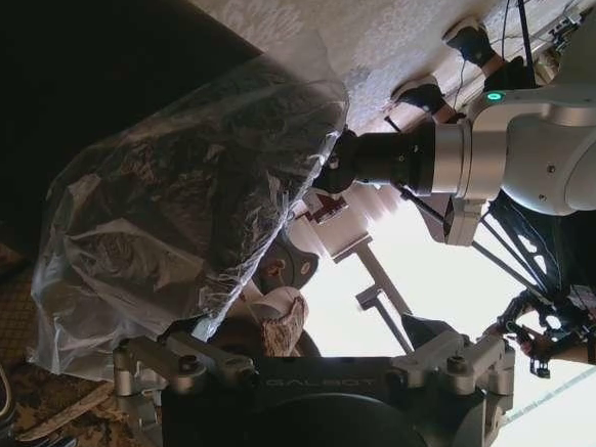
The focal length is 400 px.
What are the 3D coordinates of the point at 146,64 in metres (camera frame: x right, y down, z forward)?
(-0.111, -0.117, 0.292)

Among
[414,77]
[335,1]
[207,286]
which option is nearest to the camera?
[207,286]

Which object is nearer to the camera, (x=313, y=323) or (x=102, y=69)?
(x=102, y=69)

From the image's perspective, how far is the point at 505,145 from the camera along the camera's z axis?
34.0 cm

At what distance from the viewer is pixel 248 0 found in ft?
2.38

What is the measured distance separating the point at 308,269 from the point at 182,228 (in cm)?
245.5

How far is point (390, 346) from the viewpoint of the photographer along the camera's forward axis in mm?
3239

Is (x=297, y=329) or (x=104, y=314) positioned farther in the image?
(x=297, y=329)

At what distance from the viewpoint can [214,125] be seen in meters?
0.23

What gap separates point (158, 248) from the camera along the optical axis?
221mm

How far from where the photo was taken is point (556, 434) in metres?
2.65

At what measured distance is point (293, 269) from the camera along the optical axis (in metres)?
2.66

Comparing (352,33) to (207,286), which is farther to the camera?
(352,33)

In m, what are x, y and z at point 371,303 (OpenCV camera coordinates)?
(0.595, 0.653, 3.281)

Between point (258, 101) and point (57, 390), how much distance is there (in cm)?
103.1

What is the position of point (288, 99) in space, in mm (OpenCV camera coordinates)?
(-6, -76, 247)

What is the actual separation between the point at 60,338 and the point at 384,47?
4.281ft

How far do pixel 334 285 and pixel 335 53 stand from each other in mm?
2428

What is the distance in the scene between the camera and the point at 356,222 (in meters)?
3.38

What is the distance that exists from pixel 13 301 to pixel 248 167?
1.14m

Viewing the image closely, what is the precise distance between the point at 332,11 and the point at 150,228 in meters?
0.87

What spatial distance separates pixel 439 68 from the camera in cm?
189.9

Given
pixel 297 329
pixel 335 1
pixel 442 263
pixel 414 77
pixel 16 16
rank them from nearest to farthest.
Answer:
pixel 16 16
pixel 335 1
pixel 297 329
pixel 414 77
pixel 442 263
